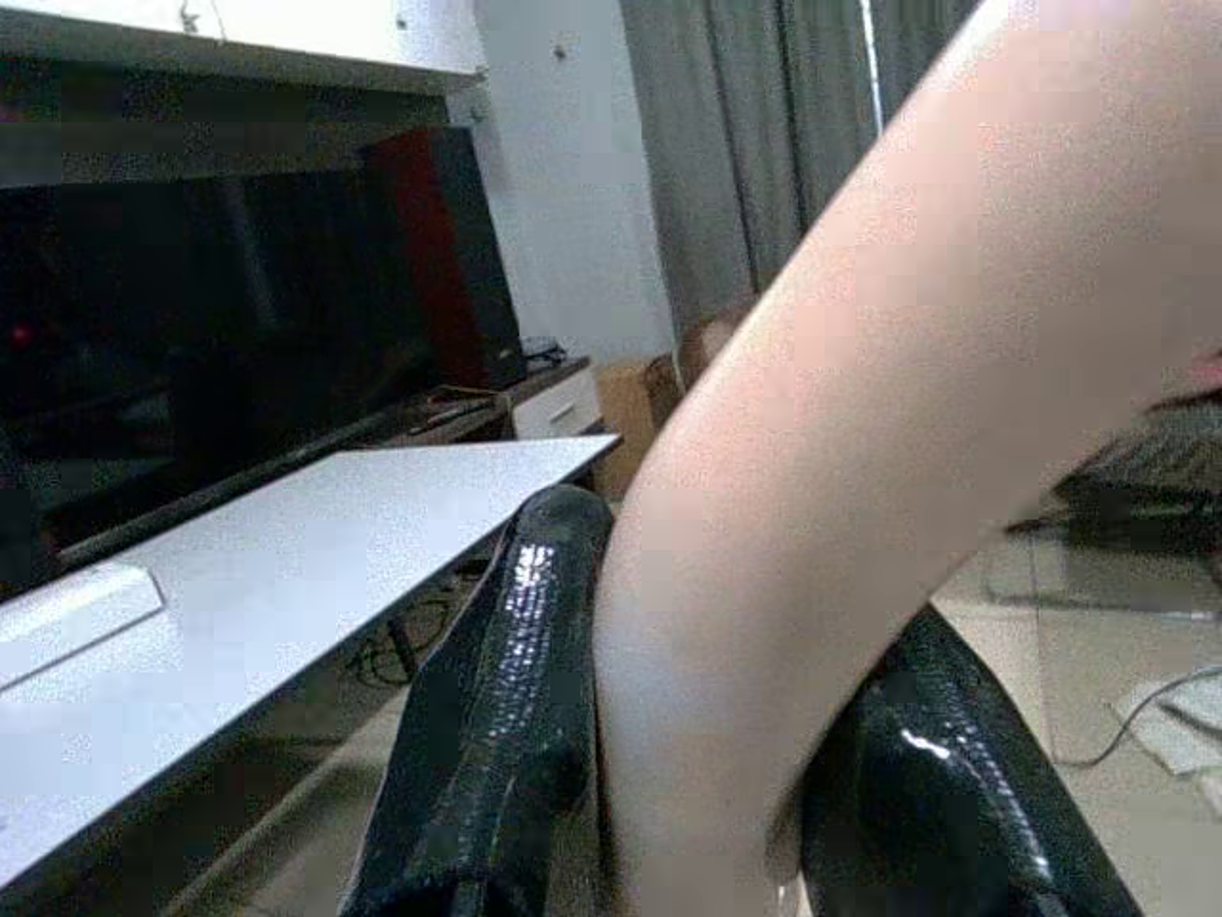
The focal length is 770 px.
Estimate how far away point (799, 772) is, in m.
0.064
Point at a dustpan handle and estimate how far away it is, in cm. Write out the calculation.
Location: (860, 476)
Opposite edges: (744, 322), (1010, 521)
Size in pixels = sqrt((1010 - 744)**2 + (521 - 322)**2) = 332 px
True size ~ 2.5 cm
Depth = focal length * true size / size in pixels = 770 * 2.5 / 332 = 5.8 cm
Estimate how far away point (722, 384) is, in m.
0.060
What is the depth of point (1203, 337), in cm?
5.7
